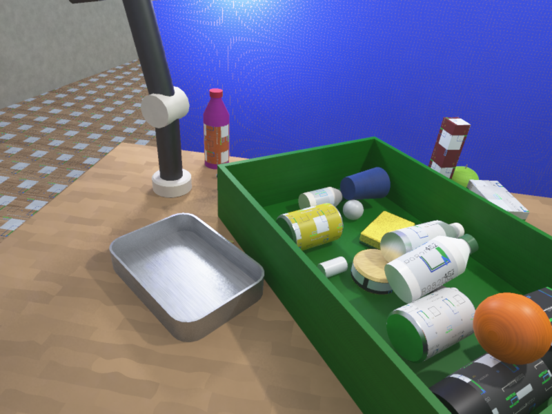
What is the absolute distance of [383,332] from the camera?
1.935ft

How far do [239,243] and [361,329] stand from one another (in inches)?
13.49

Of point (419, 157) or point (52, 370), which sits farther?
point (419, 157)

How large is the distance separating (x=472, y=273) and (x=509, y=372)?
11.16 inches

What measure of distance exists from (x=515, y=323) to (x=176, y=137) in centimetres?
66.5

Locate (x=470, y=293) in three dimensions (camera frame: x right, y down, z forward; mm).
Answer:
(335, 149, 674)

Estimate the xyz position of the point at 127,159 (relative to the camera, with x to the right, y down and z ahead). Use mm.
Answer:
(-381, -123, 1005)

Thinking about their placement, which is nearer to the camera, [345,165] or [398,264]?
[398,264]

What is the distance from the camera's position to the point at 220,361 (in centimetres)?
53.4

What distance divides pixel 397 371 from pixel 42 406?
41.3cm

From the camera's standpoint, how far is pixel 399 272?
0.562 metres

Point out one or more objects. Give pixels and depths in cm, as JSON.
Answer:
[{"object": "can", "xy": [430, 324], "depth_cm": 51.8}, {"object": "bottle", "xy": [429, 266], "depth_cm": 56.4}, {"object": "cylinder", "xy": [333, 266], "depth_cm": 67.1}]

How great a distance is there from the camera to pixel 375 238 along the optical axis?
0.745 metres

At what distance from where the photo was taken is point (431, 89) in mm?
1163

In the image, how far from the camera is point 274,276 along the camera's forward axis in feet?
2.067

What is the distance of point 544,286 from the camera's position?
647mm

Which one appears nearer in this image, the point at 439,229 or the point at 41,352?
the point at 41,352

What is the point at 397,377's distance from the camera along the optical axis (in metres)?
0.410
